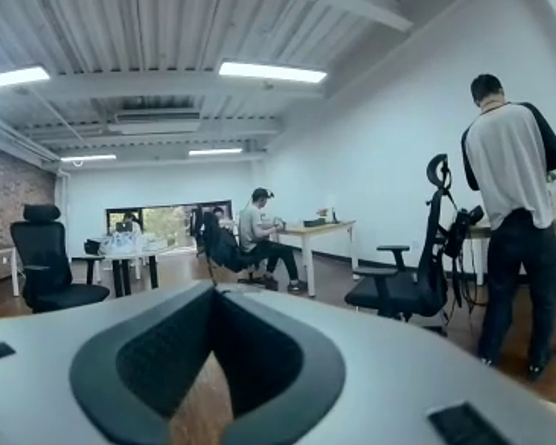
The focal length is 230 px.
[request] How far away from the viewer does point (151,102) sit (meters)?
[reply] 2.744
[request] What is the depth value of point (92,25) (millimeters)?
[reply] 1067
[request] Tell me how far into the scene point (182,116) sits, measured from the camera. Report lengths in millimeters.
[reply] 2957
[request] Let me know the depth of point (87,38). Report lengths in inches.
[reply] 47.3
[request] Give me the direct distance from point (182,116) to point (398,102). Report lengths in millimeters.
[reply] 2931
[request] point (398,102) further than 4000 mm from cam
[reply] no
